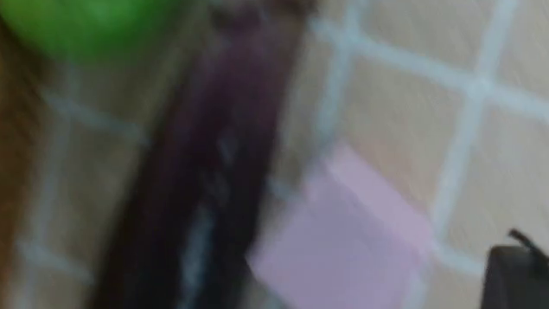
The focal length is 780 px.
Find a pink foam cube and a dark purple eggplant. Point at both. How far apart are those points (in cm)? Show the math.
Pink foam cube: at (343, 247), depth: about 19.7 cm
Dark purple eggplant: at (194, 217), depth: about 19.6 cm
Difference across the image: about 3.8 cm
Depth difference = 19.7 - 19.6 = 0.1 cm
Total distance = sqrt(difference across the image^2 + depth difference^2) = sqrt(3.8^2 + 0.1^2) = 3.8 cm
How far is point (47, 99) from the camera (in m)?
0.245
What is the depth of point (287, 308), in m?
0.240
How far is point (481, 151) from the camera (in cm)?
22.6
